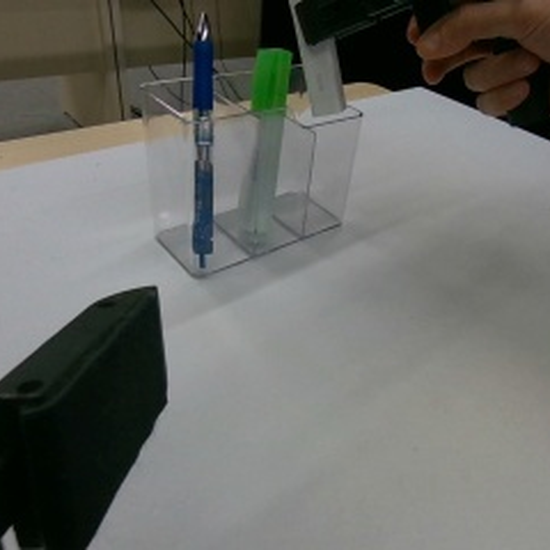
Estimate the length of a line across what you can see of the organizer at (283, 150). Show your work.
Actual size ≈ 13.1 cm
Opposite edges: (149, 181), (352, 161)
Size in pixels = √((352 - 149)² + (181 - 161)²) = 204 px
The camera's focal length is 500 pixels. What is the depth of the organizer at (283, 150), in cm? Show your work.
Depth = focal length · actual size / size in pixels = 500 · 13.1 / 204 = 32.1 cm
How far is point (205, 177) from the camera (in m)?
0.27
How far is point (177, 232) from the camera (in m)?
0.30
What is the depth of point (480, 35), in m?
0.25
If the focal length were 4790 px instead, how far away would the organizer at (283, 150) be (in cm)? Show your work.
Depth = focal length · actual size / size in pixels = 4790 · 13.1 / 204 = 307.6 cm
